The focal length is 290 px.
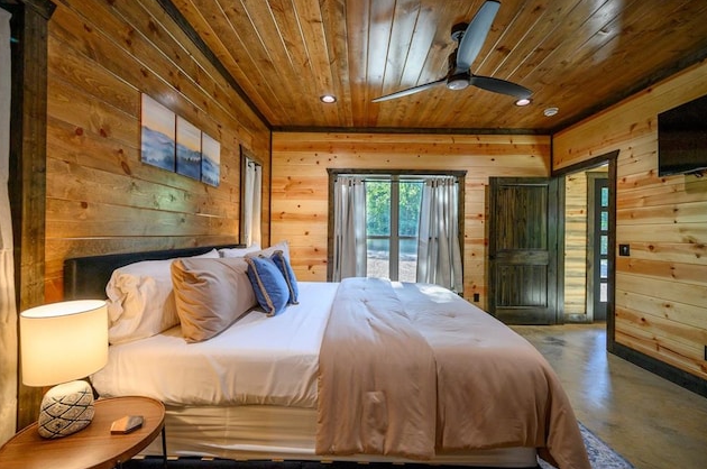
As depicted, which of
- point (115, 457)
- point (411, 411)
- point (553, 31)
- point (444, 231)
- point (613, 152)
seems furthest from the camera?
point (444, 231)

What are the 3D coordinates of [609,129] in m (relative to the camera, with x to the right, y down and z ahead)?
(2.74, -1.12, 3.12)

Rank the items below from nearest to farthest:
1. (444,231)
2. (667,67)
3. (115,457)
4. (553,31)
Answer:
(115,457), (553,31), (667,67), (444,231)

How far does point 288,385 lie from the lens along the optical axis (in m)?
1.35

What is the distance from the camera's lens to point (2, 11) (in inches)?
41.6

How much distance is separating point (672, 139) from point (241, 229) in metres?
3.91

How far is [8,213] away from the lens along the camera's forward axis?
1049mm

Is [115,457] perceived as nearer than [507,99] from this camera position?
Yes

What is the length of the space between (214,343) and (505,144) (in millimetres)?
4203

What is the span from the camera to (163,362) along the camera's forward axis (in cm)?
135

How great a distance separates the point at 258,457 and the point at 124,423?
676mm

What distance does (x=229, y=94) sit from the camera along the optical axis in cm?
279

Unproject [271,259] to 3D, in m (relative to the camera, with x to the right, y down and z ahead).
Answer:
(-0.63, 0.19, 2.26)

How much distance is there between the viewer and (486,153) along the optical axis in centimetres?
405

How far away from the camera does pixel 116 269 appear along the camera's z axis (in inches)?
56.9

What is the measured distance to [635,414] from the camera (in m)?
2.02

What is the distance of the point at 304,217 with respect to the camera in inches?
162

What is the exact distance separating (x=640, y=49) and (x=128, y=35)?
3.52 metres

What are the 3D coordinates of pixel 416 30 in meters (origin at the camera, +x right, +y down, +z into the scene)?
(0.45, -1.44, 2.07)

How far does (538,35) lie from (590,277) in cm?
351

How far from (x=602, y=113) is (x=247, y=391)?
14.0ft

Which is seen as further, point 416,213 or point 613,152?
point 416,213

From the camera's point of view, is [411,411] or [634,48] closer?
[411,411]
